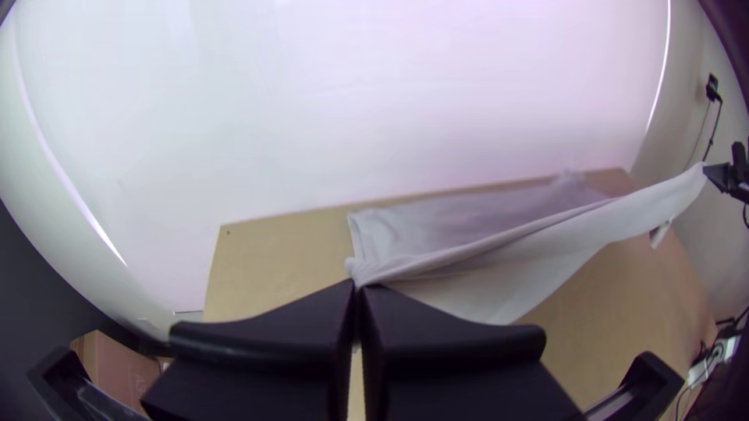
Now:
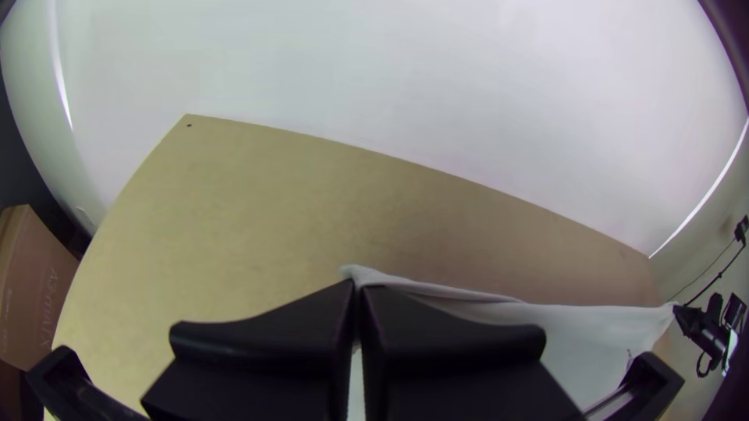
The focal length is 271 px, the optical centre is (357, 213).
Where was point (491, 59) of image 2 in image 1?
[396, 117]
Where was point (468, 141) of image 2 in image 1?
[409, 170]
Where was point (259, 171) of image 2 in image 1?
[290, 244]
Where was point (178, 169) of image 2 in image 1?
[241, 261]
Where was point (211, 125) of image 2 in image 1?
[247, 227]
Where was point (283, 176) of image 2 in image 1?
[305, 242]
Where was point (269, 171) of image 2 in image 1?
[296, 242]
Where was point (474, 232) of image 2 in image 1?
[432, 228]
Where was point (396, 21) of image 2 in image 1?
[328, 126]
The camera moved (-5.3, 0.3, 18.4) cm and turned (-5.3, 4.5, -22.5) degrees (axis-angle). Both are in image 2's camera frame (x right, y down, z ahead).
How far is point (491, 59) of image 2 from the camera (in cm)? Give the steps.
Match in image 1: (396, 117)
Lens distortion: too large to triangulate
Estimated depth ≈ 23.9 cm
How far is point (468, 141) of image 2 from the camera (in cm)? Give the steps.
Match in image 1: (409, 170)
Lens distortion: too large to triangulate
Estimated depth ≈ 32.8 cm
